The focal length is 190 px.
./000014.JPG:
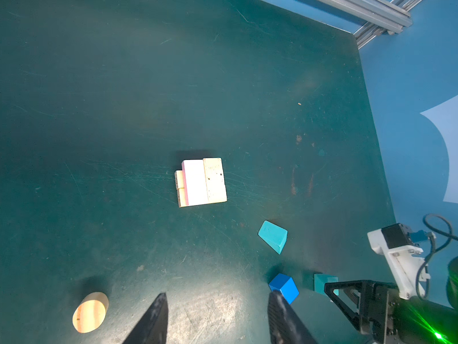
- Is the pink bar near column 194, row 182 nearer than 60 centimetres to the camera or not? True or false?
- True
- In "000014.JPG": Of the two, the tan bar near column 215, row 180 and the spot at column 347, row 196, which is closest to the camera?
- The tan bar near column 215, row 180
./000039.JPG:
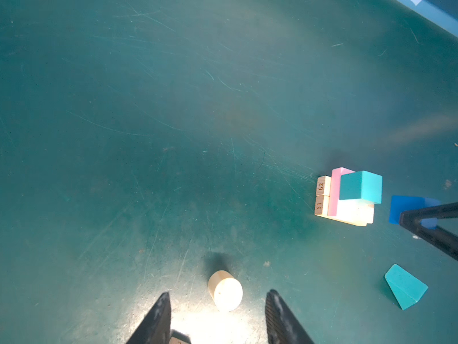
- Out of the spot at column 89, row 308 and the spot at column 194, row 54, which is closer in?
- The spot at column 89, row 308
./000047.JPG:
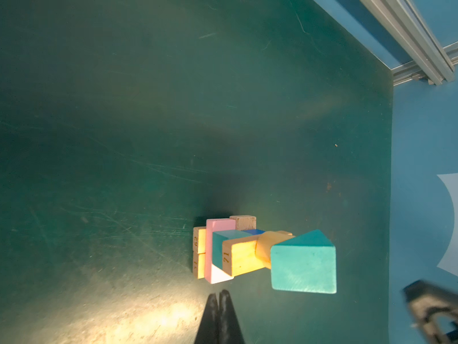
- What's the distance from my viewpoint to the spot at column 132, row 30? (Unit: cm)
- 18.6 centimetres
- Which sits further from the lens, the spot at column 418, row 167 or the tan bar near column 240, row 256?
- The spot at column 418, row 167
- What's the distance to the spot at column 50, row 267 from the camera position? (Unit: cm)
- 13.8 centimetres
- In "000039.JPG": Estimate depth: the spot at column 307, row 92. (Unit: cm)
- 29.3 centimetres
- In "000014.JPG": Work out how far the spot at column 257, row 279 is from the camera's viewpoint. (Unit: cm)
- 31.5 centimetres
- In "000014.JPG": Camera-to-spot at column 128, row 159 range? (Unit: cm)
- 26.2 centimetres
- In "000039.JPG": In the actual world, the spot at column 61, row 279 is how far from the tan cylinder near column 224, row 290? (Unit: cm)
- 15.7 centimetres
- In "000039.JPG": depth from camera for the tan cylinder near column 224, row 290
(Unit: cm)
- 18.3 centimetres
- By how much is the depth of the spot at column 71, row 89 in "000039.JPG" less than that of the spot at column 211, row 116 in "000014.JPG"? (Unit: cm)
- 13.9 centimetres
